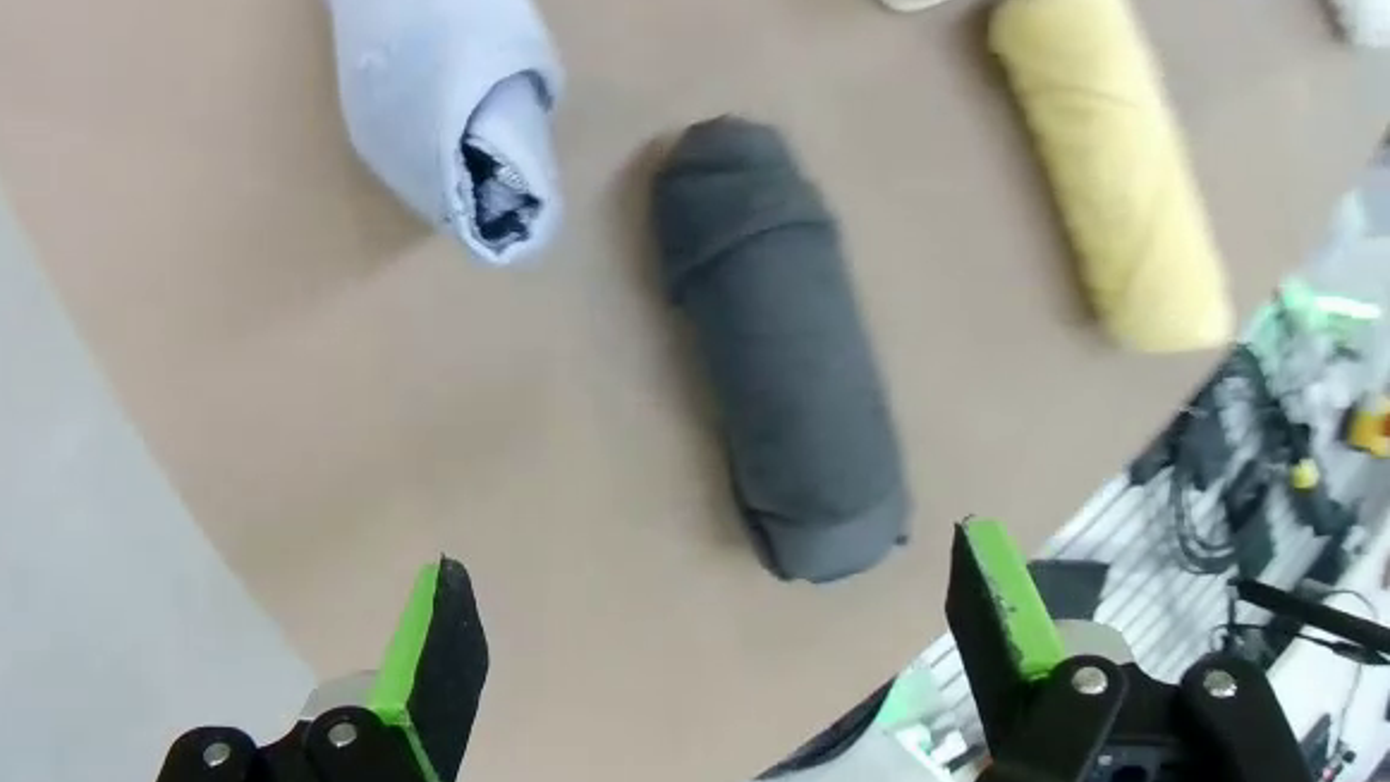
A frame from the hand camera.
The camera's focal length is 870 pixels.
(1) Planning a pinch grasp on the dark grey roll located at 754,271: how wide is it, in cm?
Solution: Roughly 7.0 cm
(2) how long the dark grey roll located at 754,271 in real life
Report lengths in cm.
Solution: Roughly 20.4 cm
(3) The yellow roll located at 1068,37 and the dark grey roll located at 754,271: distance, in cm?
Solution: Roughly 22.0 cm
